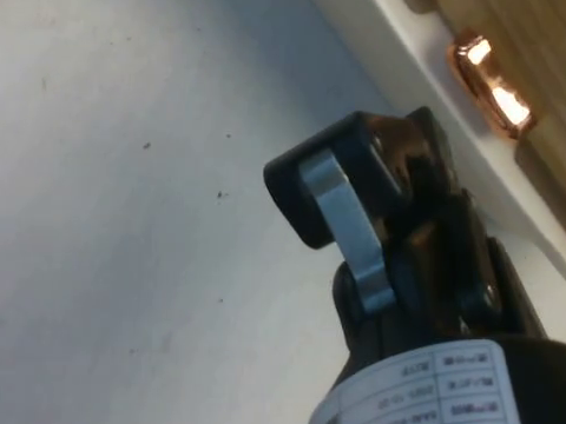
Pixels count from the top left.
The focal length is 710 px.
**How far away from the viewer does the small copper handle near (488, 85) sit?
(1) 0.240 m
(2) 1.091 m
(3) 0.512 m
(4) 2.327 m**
1

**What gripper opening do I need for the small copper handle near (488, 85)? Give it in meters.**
0.011 m

